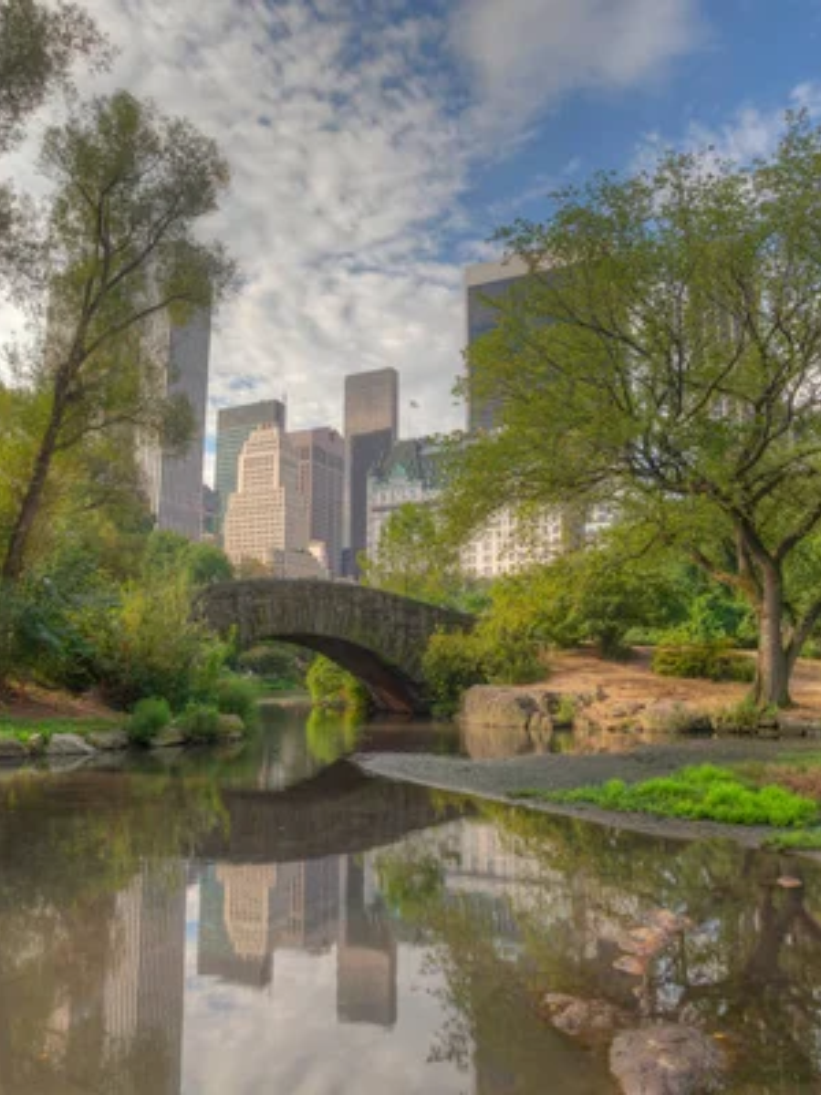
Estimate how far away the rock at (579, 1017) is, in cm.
327.1
